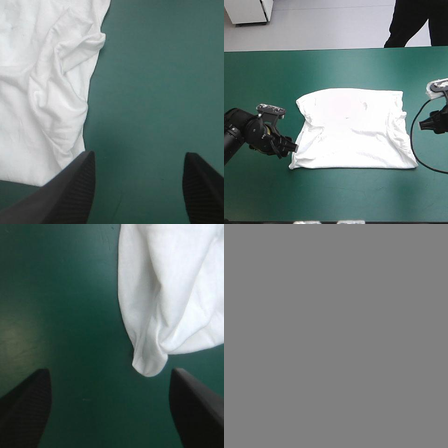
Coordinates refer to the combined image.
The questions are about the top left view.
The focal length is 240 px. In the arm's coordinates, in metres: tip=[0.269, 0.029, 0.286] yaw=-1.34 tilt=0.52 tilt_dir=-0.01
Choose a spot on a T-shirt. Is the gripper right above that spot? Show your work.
T-shirt: pixel (31, 97)
Spot straight below the gripper: (116, 150)
Offset right in the picture ~ -0.109 m
Offset up in the picture ~ 0.065 m
Picture right, in the arm's axes = (cos(yaw), sin(yaw)) = (cos(-1.34), sin(-1.34)) = (0.229, -0.973)
Picture up, in the arm's axes = (-sin(yaw), cos(yaw)) = (0.973, 0.229)
Move = offset right * picture right + offset up * picture up = -0.109 * (0.229, -0.973) + 0.065 * (0.973, 0.229) = (0.038, 0.121) m
Target = tip + move = (0.269, 0.029) + (0.038, 0.121) = (0.307, 0.150) m
Distance to move = sqrt(0.038**2 + 0.121**2) = 0.127 m
Lined up (within 0.02 m)? 0.127 >= 0.02, so no
